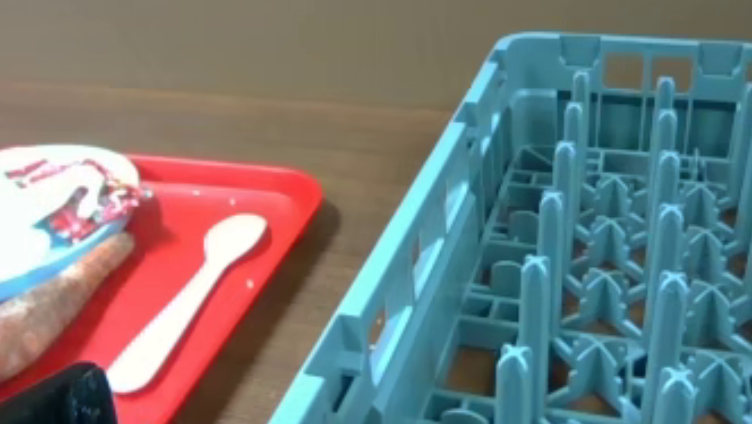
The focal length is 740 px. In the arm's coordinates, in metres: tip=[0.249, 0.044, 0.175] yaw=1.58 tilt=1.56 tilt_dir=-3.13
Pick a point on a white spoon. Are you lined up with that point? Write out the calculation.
White spoon: pixel (236, 234)
Going straight down, the gripper lands: below the picture
Offset right in the picture ~ -0.148 m
Offset up in the picture ~ 0.319 m
Picture right, in the arm's axes = (cos(yaw), sin(yaw)) = (cos(1.58), sin(1.58)) = (-0.009, 1.000)
Picture up, in the arm's axes = (-sin(yaw), cos(yaw)) = (-1.000, -0.009)
Move = offset right * picture right + offset up * picture up = -0.148 * (-0.009, 1.000) + 0.319 * (-1.000, -0.009) = (-0.318, -0.151) m
New position = tip + move = (0.249, 0.044) + (-0.318, -0.151) = (-0.069, -0.107) m
Length of the move = sqrt((-0.318)**2 + (-0.151)**2) = 0.352 m
Lined up (within 0.02 m)? 0.352 >= 0.02, so no
